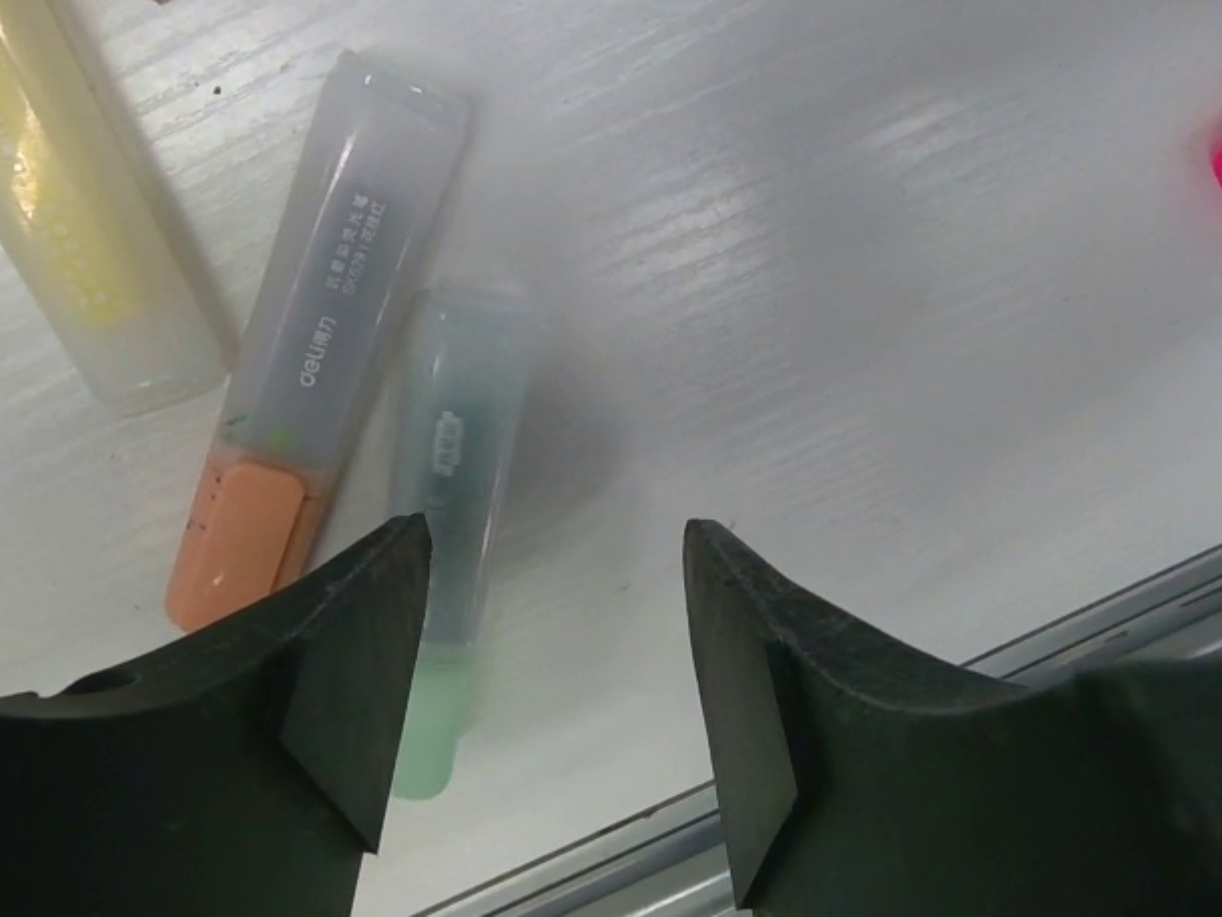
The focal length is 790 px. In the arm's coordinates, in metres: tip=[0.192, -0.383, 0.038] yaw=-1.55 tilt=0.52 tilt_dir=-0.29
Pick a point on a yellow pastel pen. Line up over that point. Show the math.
Yellow pastel pen: pixel (25, 133)
Where the gripper would land: (540, 480)
Error right in the image ~ -0.079 m
Error up in the image ~ 0.072 m
Image right, in the arm's axes = (cos(yaw), sin(yaw)) = (cos(-1.55), sin(-1.55)) = (0.021, -1.000)
Image up, in the arm's axes = (-sin(yaw), cos(yaw)) = (1.000, 0.021)
Move = error right * image right + error up * image up = -0.079 * (0.021, -1.000) + 0.072 * (1.000, 0.021) = (0.070, 0.081) m
New position = tip + move = (0.192, -0.383) + (0.070, 0.081) = (0.262, -0.302) m
Distance to move = sqrt(0.070**2 + 0.081**2) = 0.107 m
Lined up before the move (within 0.02 m)? 0.107 >= 0.02, so no
